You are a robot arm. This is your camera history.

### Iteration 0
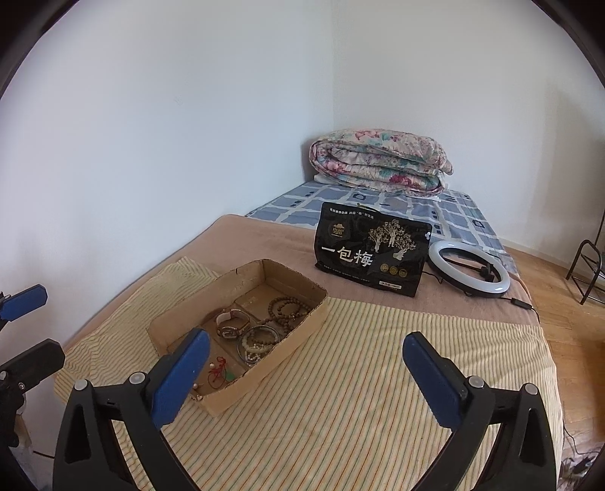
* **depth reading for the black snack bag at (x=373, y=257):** 45.7 centimetres
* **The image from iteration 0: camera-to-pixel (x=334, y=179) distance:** 118.3 centimetres

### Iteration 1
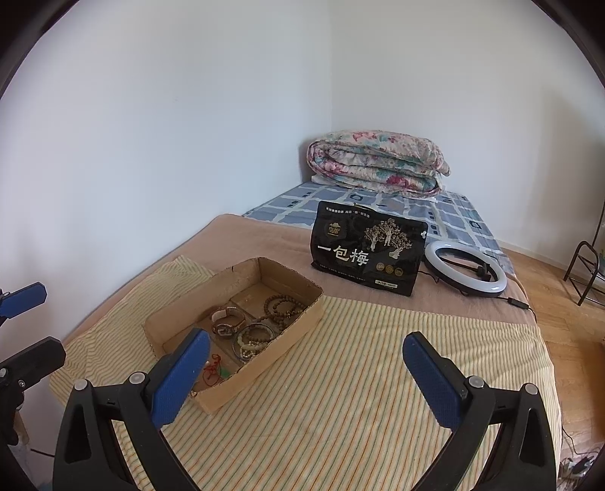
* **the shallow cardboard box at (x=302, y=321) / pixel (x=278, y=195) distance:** 85.8 centimetres
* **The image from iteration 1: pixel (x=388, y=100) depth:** 120.3 centimetres
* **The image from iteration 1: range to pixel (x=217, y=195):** 72.4 centimetres
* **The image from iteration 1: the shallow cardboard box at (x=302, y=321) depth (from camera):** 32.9 centimetres
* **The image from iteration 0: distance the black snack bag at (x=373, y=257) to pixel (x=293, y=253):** 20.8 centimetres
